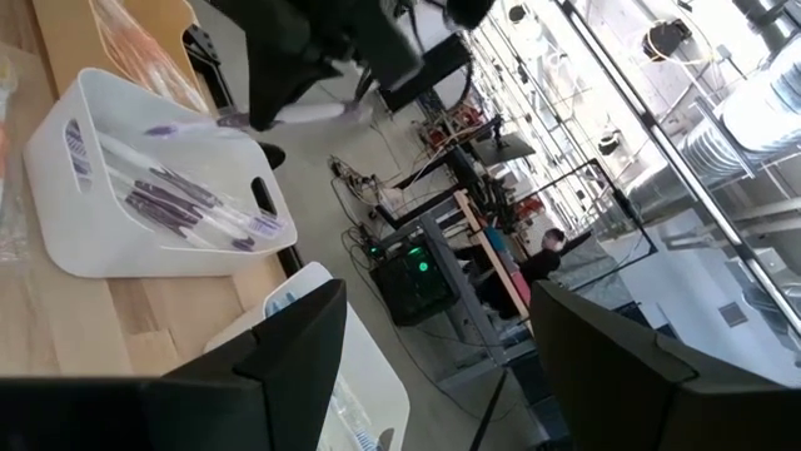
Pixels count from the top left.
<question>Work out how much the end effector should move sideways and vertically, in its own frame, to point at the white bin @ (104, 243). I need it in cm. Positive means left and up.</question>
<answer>21.1, -5.1</answer>
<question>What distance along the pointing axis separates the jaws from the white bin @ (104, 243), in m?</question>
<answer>0.156</answer>
